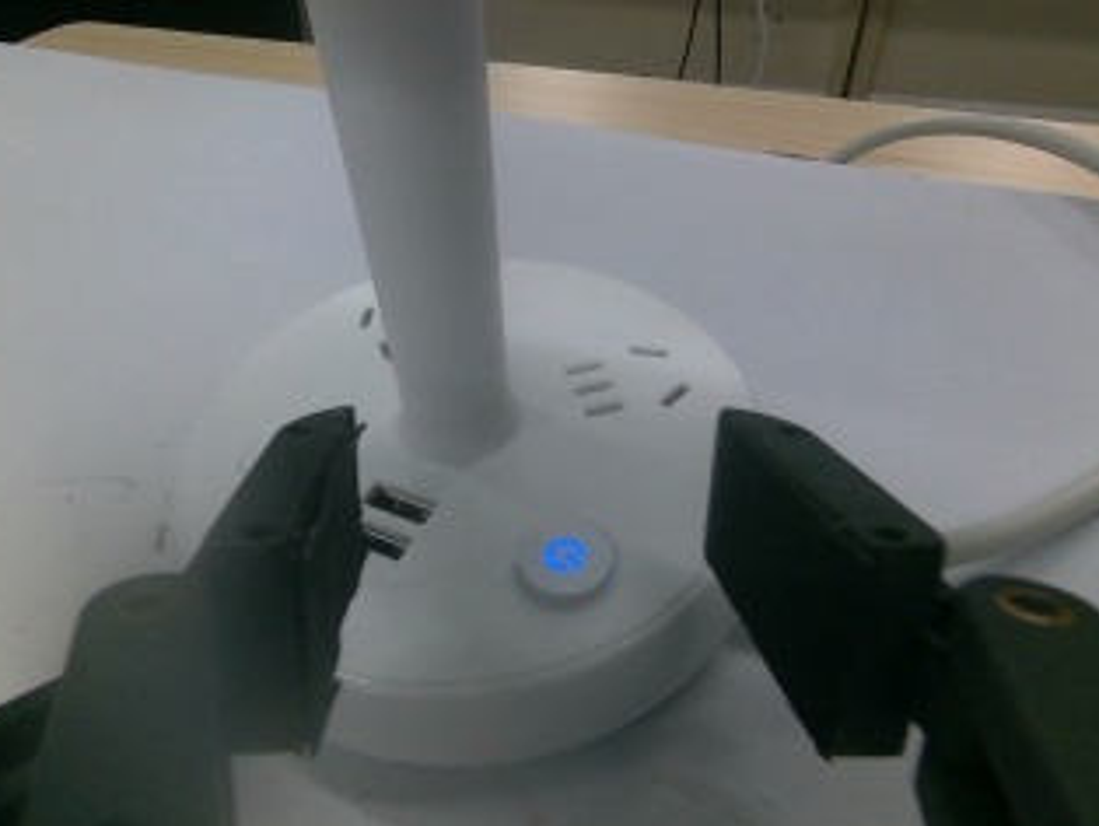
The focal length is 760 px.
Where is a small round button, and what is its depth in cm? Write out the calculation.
Pixel: (565, 565)
Edges: (519, 563), (614, 563)
Size in pixels = 614 - 519 = 95 px
Actual size ≈ 1.5 cm
Depth = focal length * actual size / size in pixels = 760 * 1.5 / 95 = 12.0 cm
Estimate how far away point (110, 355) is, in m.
0.226
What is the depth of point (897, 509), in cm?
7.4
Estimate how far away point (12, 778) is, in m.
0.061
